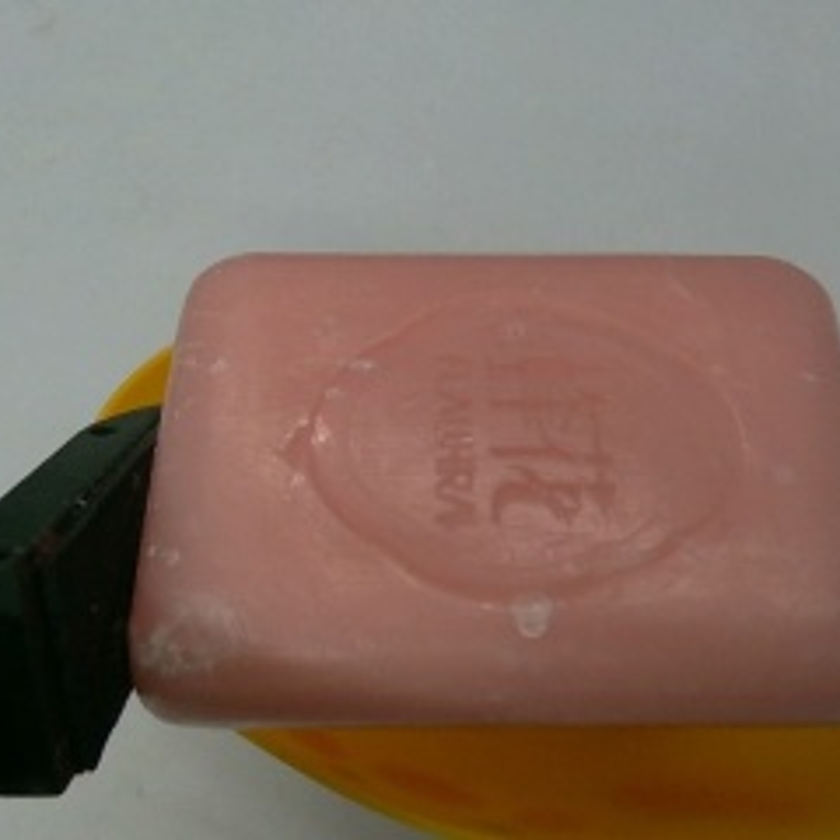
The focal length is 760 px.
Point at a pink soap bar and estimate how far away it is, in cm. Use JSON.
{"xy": [516, 516], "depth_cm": 7.4}
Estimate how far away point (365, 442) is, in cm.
7.7
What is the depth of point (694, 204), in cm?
18.8
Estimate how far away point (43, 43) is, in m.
0.245
